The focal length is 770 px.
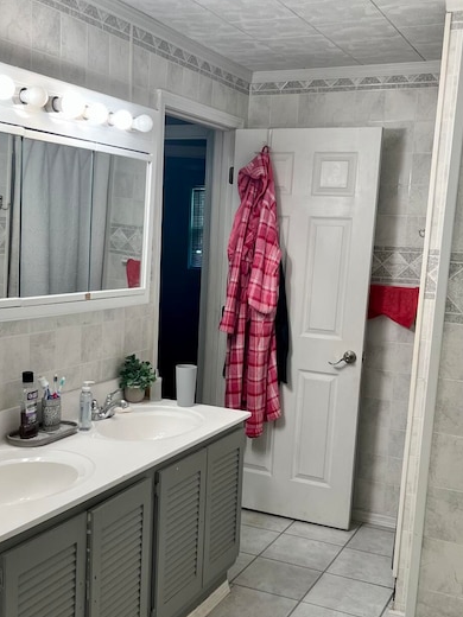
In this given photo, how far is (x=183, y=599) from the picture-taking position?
2791 mm

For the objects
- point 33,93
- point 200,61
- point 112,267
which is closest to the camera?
point 33,93

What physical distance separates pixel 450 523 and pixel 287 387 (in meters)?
1.94

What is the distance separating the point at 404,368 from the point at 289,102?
5.01ft

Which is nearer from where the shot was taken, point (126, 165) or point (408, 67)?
point (126, 165)

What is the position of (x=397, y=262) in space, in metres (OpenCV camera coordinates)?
(0.84, -0.23, 3.99)

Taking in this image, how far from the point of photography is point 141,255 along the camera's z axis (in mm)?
3183

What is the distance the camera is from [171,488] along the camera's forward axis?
261 cm

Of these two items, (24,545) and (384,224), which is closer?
(24,545)

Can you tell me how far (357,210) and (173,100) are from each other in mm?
1052

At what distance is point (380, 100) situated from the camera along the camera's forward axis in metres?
3.99

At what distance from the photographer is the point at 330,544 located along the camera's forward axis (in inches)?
151

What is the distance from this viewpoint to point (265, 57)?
3.84 metres

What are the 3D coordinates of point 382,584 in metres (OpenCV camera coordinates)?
(0.68, 1.23, 3.41)

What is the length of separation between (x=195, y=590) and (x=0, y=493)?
3.13 feet

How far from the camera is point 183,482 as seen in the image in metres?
2.69

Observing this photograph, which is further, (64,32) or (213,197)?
(213,197)

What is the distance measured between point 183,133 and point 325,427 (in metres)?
1.96

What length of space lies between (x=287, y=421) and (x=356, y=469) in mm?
471

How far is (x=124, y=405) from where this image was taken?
3.11 meters

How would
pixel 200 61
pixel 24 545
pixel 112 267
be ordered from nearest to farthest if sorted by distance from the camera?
pixel 24 545
pixel 112 267
pixel 200 61

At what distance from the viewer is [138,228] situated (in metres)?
3.15

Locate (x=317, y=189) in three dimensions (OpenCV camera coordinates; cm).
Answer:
(43, -60, 394)
